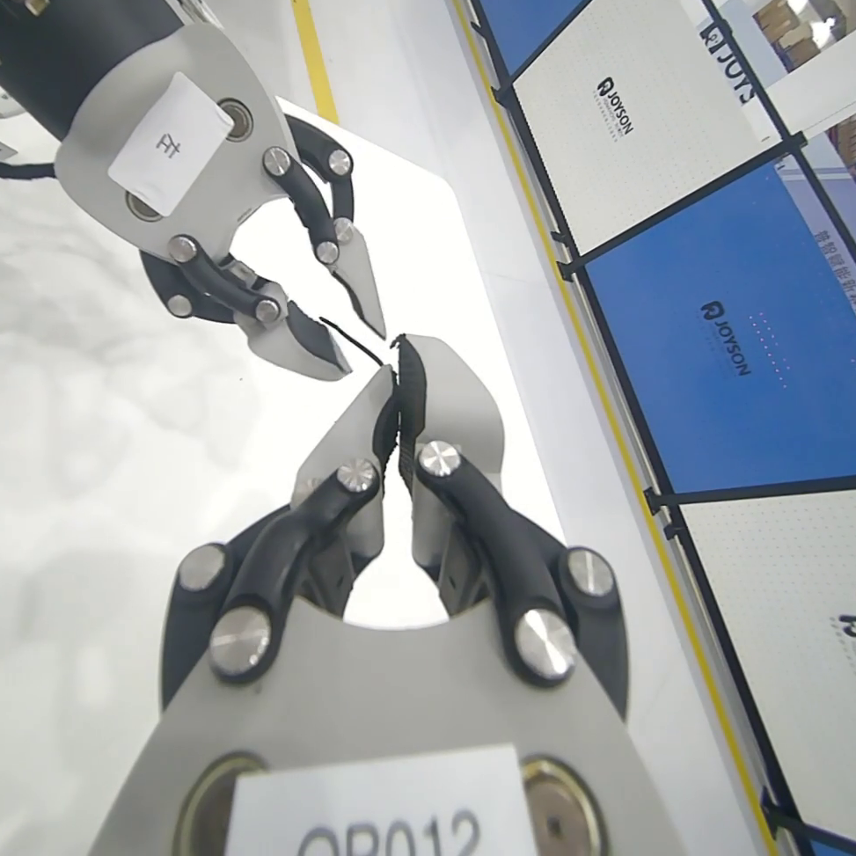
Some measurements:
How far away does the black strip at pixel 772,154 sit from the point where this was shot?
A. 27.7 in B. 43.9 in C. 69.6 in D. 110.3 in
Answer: C. 69.6 in
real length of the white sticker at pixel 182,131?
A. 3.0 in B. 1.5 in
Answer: B. 1.5 in
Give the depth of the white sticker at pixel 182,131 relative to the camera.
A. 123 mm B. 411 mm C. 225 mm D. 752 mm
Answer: A. 123 mm
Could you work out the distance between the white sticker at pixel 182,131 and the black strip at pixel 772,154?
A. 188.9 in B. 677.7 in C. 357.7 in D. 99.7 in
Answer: D. 99.7 in
